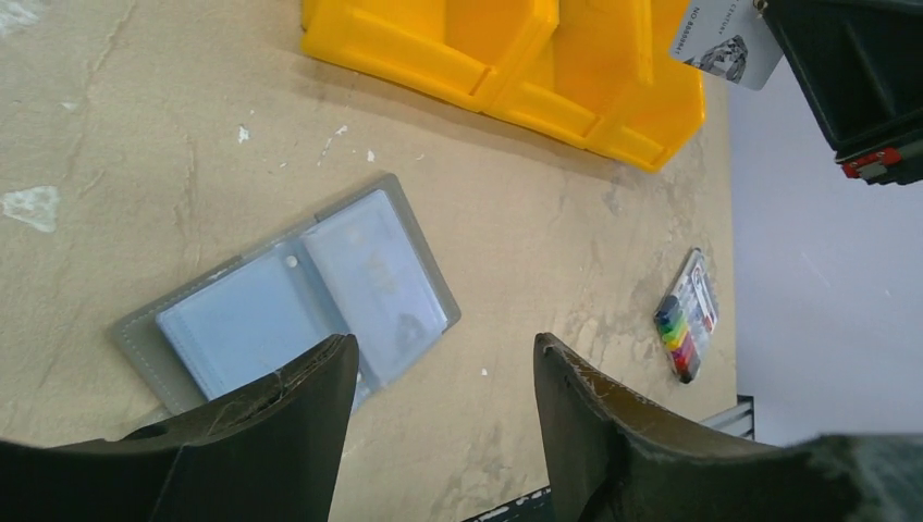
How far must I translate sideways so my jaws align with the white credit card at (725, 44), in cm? Close to 14.1 centimetres right.
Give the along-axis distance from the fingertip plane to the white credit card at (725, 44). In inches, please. Roughly 6.5 inches.
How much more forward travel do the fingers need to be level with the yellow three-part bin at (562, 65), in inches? I'd say 11.8 inches.
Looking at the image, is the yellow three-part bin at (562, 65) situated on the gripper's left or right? The yellow three-part bin at (562, 65)? right.
